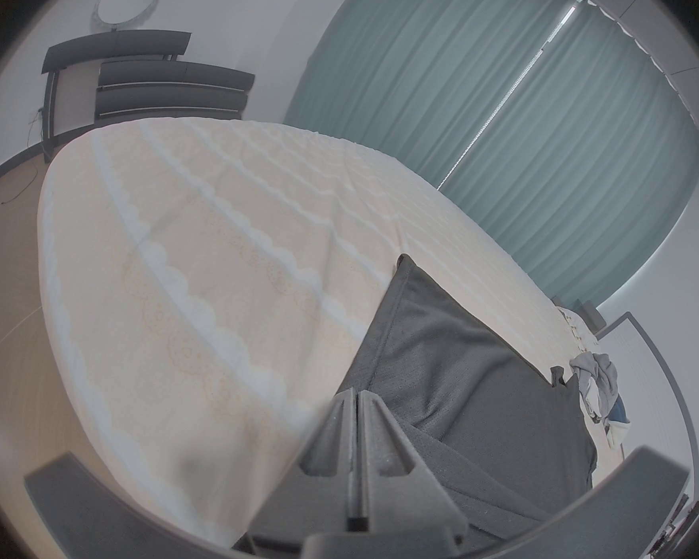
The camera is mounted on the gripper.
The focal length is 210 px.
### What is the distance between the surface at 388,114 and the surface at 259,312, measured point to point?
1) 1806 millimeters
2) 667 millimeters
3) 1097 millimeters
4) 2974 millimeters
1)

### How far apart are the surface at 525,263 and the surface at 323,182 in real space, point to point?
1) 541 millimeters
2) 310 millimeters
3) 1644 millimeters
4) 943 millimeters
3)

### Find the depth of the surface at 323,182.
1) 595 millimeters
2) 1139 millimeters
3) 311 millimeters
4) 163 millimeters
3)

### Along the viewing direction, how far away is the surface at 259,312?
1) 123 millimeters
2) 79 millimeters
1)

